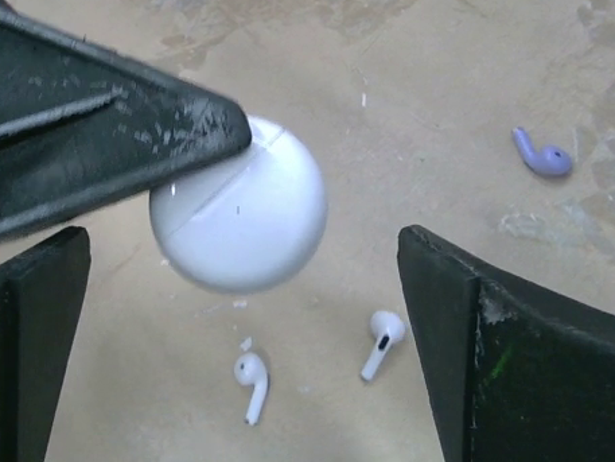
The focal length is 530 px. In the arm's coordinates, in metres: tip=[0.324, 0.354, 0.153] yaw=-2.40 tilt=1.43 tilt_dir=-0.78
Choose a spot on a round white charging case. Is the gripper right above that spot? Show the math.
Round white charging case: pixel (240, 224)
Where the gripper would land: (242, 237)
Error right in the image: about 0.004 m
Error up in the image: about -0.002 m
Image right, in the arm's axes = (cos(yaw), sin(yaw)) = (cos(-2.40), sin(-2.40)) = (-0.737, -0.675)
Image up, in the arm's axes = (-sin(yaw), cos(yaw)) = (0.675, -0.737)
Move = error right * image right + error up * image up = 0.004 * (-0.737, -0.675) + (-0.002) * (0.675, -0.737) = (-0.004, -0.001) m
Goal = tip + move = (0.324, 0.354) + (-0.004, -0.001) = (0.320, 0.353) m
Length of the move = sqrt((-0.004)^2 + (-0.001)^2) = 0.004 m
Lined up (within 0.02 m)? 0.004 < 0.02, so yes
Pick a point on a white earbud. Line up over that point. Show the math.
White earbud: pixel (252, 372)
Where the gripper would land: (242, 237)
Error right in the image: about -0.041 m
Error up in the image: about -0.011 m
Image right, in the arm's axes = (cos(yaw), sin(yaw)) = (cos(-2.40), sin(-2.40)) = (-0.737, -0.675)
Image up, in the arm's axes = (-sin(yaw), cos(yaw)) = (0.675, -0.737)
Move = error right * image right + error up * image up = -0.041 * (-0.737, -0.675) + (-0.011) * (0.675, -0.737) = (0.023, 0.036) m
Goal = tip + move = (0.324, 0.354) + (0.023, 0.036) = (0.347, 0.390) m
Length of the move = sqrt(0.023^2 + 0.036^2) = 0.043 m
Lined up before the move (within 0.02 m)? 0.043 >= 0.02, so no
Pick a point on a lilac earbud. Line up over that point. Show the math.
Lilac earbud: pixel (551, 160)
Where the gripper would land: (242, 237)
Error right in the image: about 0.116 m
Error up in the image: about 0.075 m
Image right, in the arm's axes = (cos(yaw), sin(yaw)) = (cos(-2.40), sin(-2.40)) = (-0.737, -0.675)
Image up, in the arm's axes = (-sin(yaw), cos(yaw)) = (0.675, -0.737)
Move = error right * image right + error up * image up = 0.116 * (-0.737, -0.675) + 0.075 * (0.675, -0.737) = (-0.035, -0.134) m
Goal = tip + move = (0.324, 0.354) + (-0.035, -0.134) = (0.289, 0.220) m
Length of the move = sqrt((-0.035)^2 + (-0.134)^2) = 0.138 m
Lined up before the move (within 0.02 m)? 0.138 >= 0.02, so no
